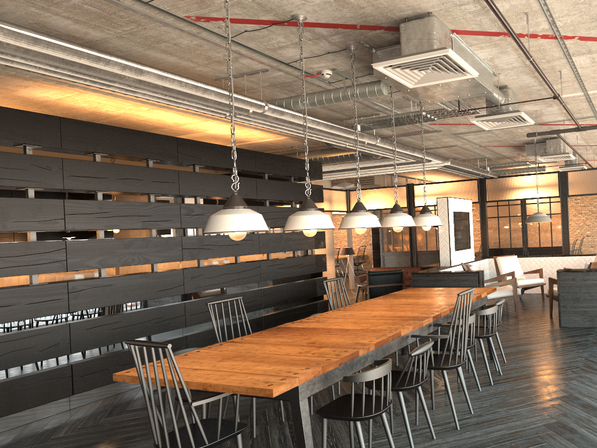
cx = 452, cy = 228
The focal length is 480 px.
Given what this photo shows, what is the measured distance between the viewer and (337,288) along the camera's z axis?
13715 mm

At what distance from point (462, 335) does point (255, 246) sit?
411 cm

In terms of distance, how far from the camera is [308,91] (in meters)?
5.34

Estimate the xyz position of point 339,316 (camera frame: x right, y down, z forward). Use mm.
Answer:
(-996, 775, 4295)

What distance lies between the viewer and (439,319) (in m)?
4.29

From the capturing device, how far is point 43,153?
595 cm

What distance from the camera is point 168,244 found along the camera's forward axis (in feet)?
18.0

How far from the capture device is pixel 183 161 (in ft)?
18.8

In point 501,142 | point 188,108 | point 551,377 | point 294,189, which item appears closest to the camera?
point 188,108

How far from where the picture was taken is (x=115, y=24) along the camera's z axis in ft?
11.4

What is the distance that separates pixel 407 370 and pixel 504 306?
4.16 m

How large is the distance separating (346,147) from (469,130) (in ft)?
6.74

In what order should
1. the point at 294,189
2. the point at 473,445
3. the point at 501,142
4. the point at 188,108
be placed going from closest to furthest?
1. the point at 473,445
2. the point at 188,108
3. the point at 294,189
4. the point at 501,142

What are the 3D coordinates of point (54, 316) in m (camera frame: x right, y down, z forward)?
(-3.66, 0.80, 4.46)

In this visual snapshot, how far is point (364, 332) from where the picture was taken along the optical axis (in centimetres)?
353

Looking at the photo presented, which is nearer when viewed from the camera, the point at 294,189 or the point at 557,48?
the point at 557,48

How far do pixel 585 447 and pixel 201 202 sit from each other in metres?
10.3

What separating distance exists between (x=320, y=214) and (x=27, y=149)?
3139mm

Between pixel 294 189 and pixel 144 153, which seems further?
pixel 294 189

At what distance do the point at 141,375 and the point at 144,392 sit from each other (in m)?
0.09

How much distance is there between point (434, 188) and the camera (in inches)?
489

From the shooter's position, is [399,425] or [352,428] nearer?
[352,428]

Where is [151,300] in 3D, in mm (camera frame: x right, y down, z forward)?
(-3307, 791, 5342)
